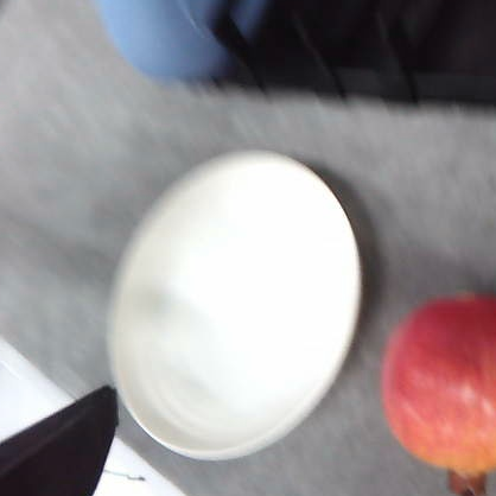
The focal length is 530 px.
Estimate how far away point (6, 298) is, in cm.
54.1
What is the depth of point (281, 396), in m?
0.337
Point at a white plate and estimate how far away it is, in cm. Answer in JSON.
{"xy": [239, 284], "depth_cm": 38.7}
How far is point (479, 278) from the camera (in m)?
0.299
